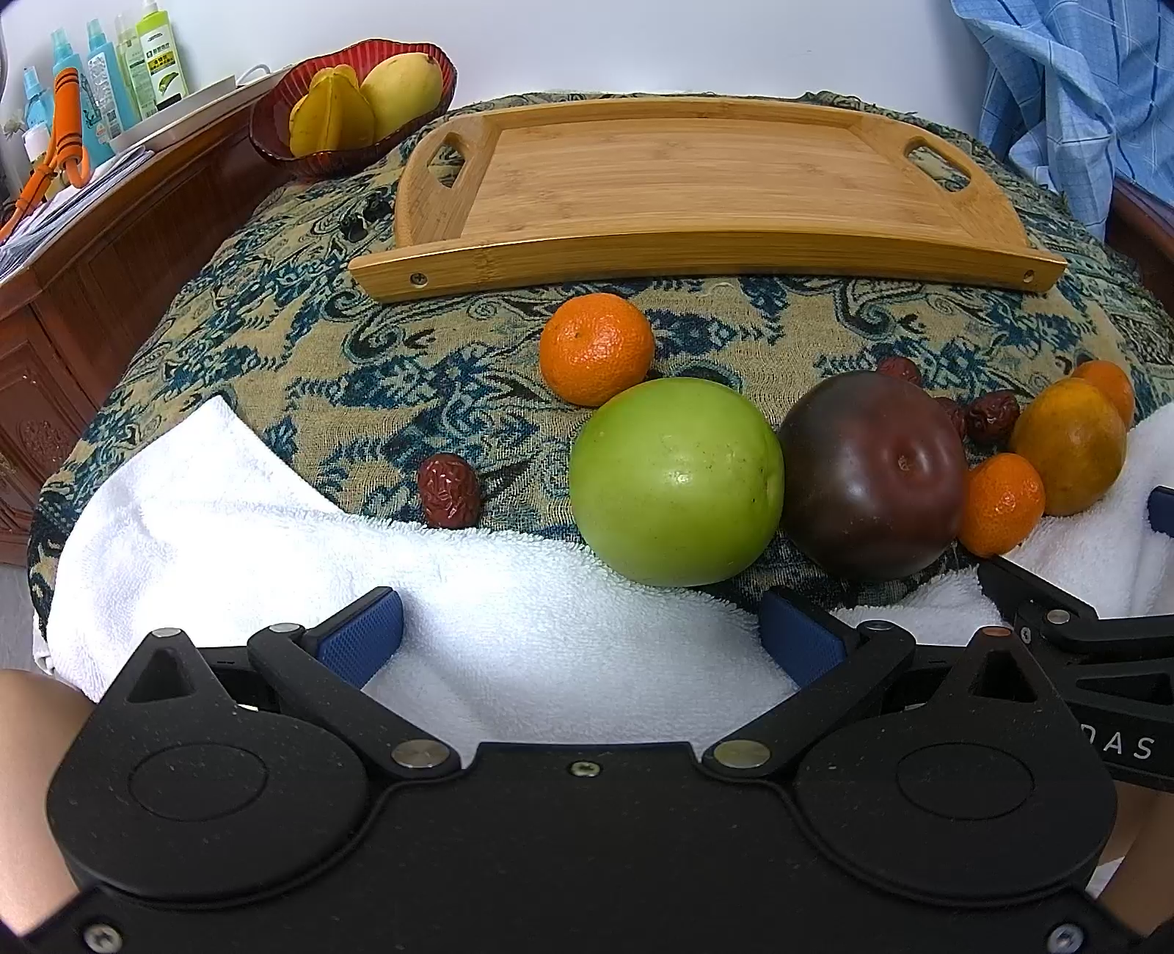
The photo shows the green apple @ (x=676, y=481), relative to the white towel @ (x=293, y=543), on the right.
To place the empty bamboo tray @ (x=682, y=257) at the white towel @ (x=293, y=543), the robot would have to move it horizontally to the left in the image.
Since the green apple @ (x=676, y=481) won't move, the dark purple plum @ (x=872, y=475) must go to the left in the image to meet it.
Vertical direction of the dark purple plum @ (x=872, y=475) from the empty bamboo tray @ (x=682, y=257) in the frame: down
